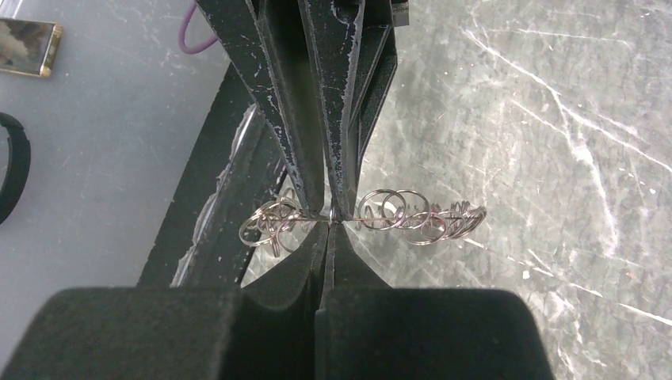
Is it the case that the point at x=644, y=363 lies farther from the camera than the point at x=17, y=78?
A. Yes
B. No
B
Measure the straight-line distance from the point at x=626, y=272 to the point at x=267, y=102.
A. 660 millimetres
B. 172 millimetres
C. 337 millimetres
C
What's the 3D distance the point at x=162, y=206 to the point at x=644, y=363?
A. 2668 millimetres
B. 867 millimetres
C. 494 millimetres
D. 1521 millimetres
C
Check: the point at x=162, y=206 nearer than 200 millimetres to camera?
A. No
B. Yes
A
What's the distance to the point at x=21, y=236 from the camera position?
A. 679 millimetres
B. 451 millimetres
C. 1021 millimetres
B
